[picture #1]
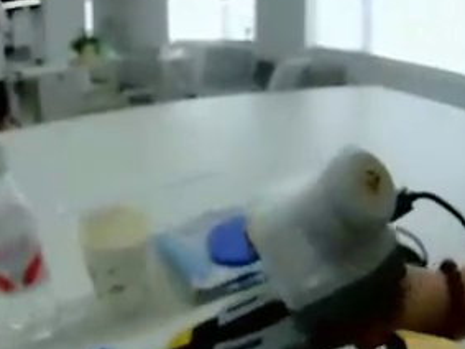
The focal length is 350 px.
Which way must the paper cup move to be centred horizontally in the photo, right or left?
right
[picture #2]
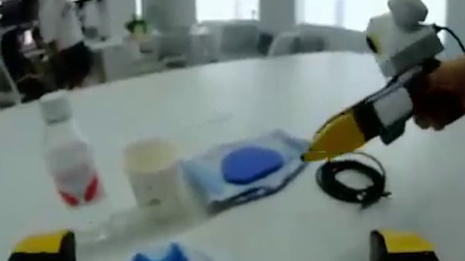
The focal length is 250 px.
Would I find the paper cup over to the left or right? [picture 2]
left
